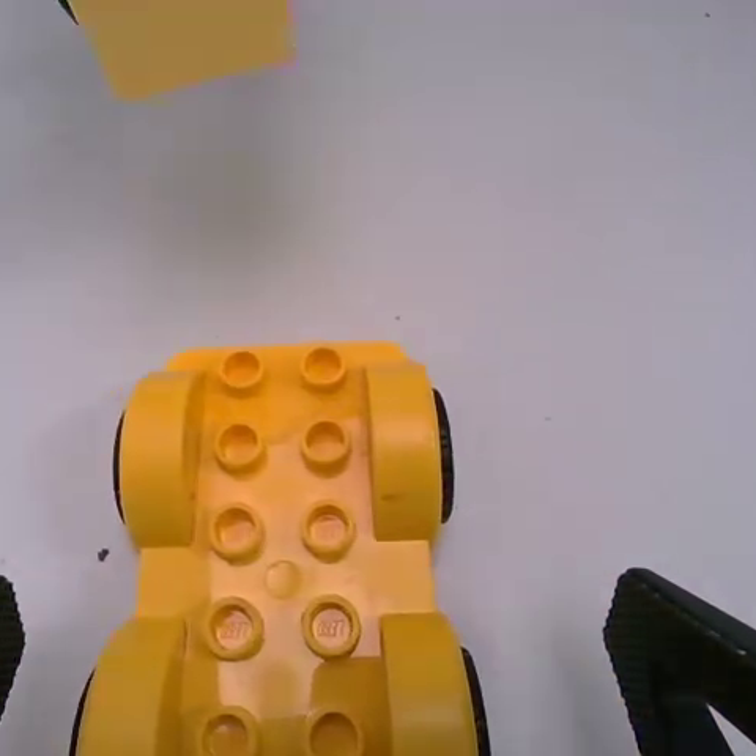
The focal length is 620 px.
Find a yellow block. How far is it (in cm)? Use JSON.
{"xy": [158, 46], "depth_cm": 10.2}
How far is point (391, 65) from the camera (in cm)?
20.3
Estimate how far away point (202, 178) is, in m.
0.181
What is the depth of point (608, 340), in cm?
14.8
